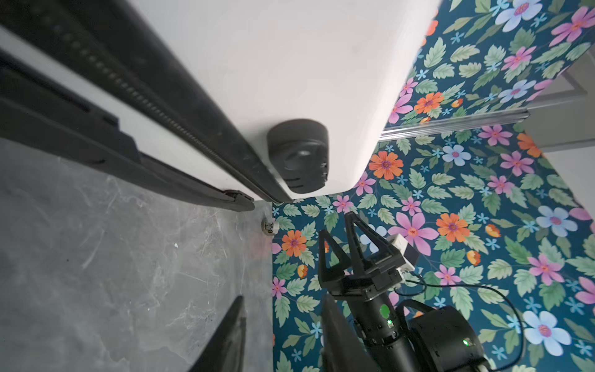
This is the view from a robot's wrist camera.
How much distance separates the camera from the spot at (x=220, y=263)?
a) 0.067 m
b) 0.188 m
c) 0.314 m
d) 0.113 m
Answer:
c
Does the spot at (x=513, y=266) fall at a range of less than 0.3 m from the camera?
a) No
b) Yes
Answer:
a
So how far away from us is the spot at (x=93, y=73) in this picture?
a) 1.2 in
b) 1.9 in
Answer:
b
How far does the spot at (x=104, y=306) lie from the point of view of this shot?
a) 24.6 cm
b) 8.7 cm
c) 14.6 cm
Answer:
c
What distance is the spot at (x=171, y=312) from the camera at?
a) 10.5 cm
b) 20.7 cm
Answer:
b
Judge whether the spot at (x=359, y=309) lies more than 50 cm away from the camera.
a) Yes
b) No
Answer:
b
